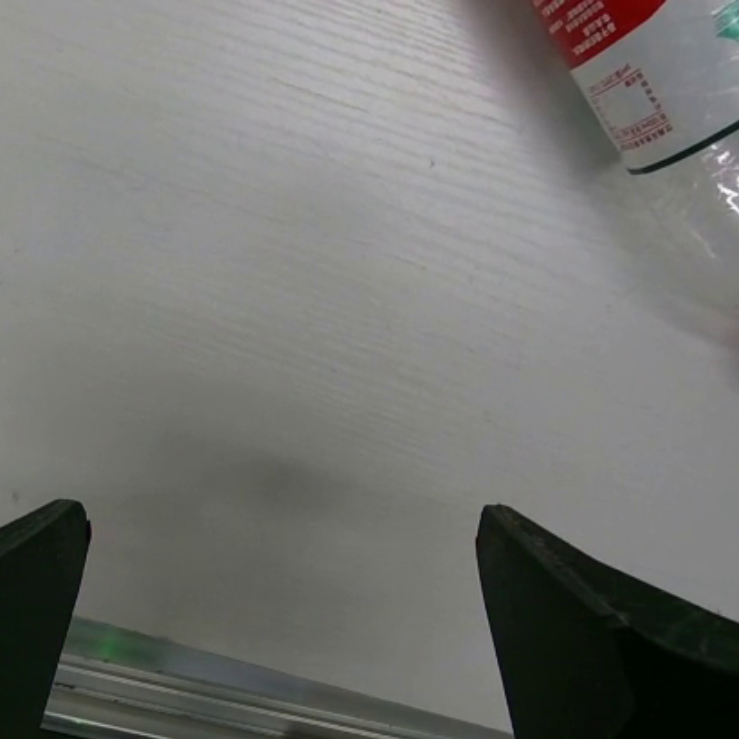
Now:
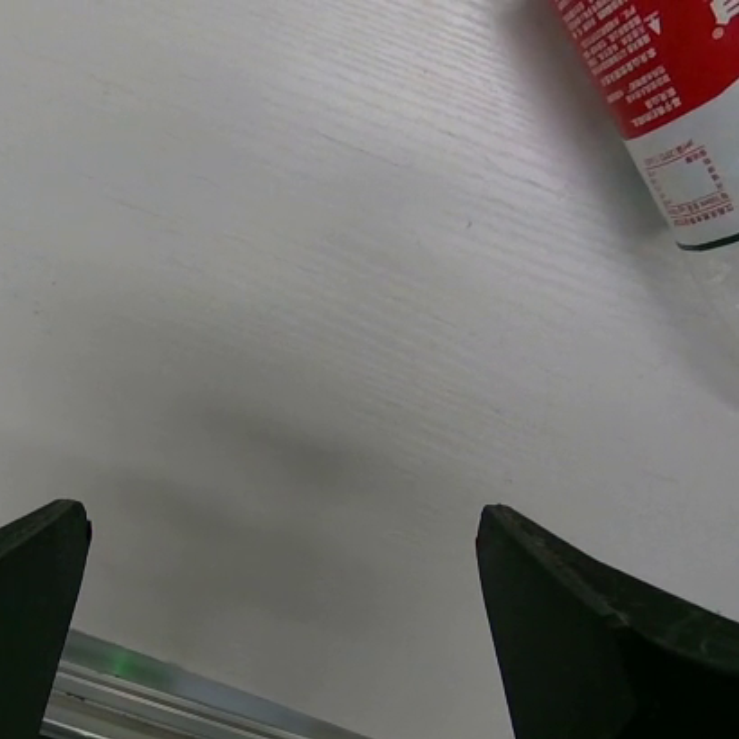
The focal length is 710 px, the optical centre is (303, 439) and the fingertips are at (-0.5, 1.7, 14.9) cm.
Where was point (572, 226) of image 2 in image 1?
[530, 160]
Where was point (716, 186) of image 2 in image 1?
[655, 108]
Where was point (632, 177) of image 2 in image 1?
[580, 108]
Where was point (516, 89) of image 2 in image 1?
[467, 26]
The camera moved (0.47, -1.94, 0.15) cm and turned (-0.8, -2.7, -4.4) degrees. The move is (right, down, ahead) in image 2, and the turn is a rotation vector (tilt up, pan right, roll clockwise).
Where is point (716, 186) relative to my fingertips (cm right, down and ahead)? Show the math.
Same point in image 1: (655, 108)
Lens distortion: small
With the camera's turn undone = (655, 108) rotated by (0.8, 2.7, 4.4) degrees = (726, 117)
Shift in y = 117 - 186 = -69 px
Pixels from centre = 117 - 439 = -322 px
Depth = (focal length · move down - pixels from centre · move ahead) / shift = (710 · (-1.94) - (-322) · 0.15) / (-69) = (-1377.4 - (-48.3)) / (-69) = -1329.1 / (-69) = 19.3 cm
Right of the camera ≈ 11.4 cm
Down from the camera ≈ -7.0 cm
From the fingertips = (right, down, depth) - fingertips = (11.4, -7.0, 19.3) - (-0.5, 1.7, 14.9) = (11.9, -8.7, 4.4) cm
Would the fingertips close on that exact spot? no
